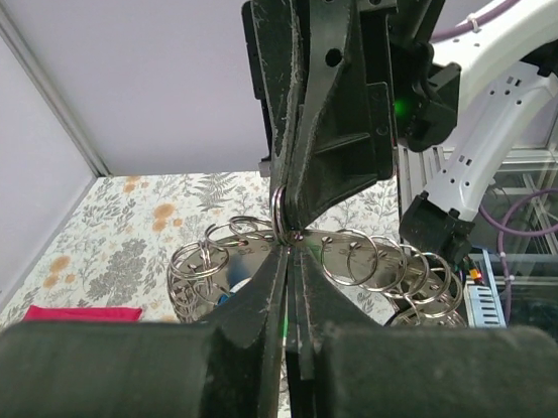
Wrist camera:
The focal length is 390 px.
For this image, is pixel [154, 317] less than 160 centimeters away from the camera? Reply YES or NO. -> YES
